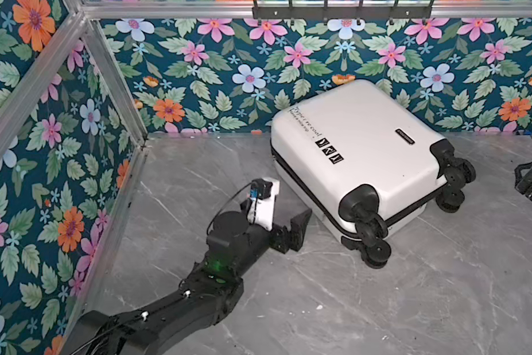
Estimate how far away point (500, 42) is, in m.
1.03
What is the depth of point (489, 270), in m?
0.96
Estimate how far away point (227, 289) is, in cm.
65.7
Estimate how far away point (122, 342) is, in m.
0.48
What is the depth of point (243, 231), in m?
0.67
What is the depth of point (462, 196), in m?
1.05
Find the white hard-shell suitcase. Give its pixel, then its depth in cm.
(359, 154), 90.1 cm
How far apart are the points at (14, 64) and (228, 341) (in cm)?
66.6
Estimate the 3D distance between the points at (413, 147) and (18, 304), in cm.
84.4
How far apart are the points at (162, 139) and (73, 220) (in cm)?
35.9
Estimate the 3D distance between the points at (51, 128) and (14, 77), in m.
0.14
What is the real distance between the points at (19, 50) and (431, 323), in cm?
97.1
